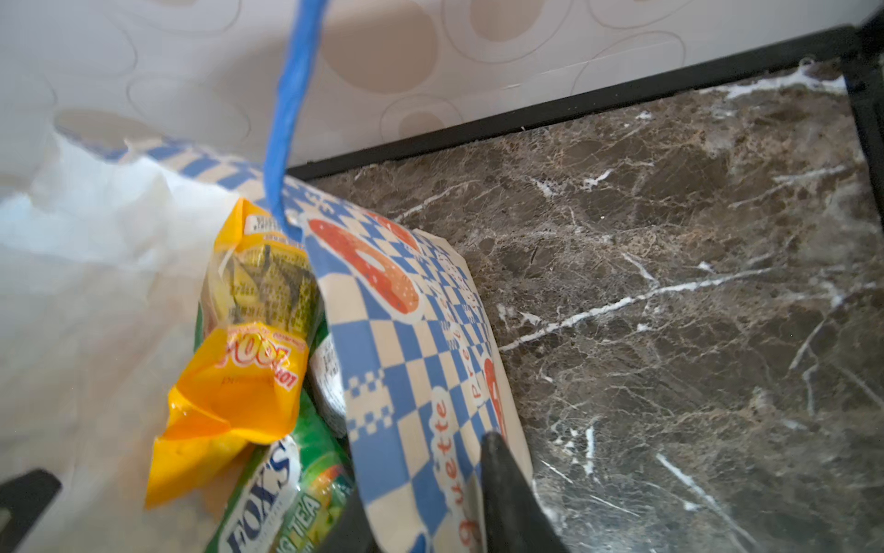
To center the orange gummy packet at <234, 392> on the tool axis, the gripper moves 10.4 centimeters to the left and 3.4 centimeters down.
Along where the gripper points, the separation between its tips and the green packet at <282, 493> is 3.9 centimeters.
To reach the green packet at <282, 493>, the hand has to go left.
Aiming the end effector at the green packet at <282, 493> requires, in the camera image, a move down.
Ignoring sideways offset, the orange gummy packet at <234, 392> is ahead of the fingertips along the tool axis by 5.5 centimeters.
